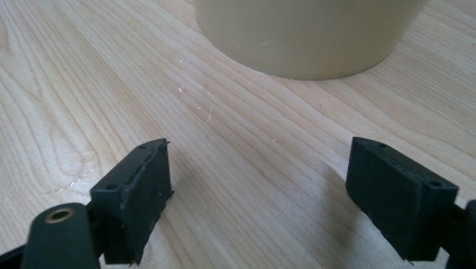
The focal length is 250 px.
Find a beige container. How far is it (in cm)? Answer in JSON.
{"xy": [304, 39], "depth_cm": 11.1}
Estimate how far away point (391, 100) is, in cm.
12.7
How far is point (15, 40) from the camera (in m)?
0.148
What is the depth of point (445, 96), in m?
0.128
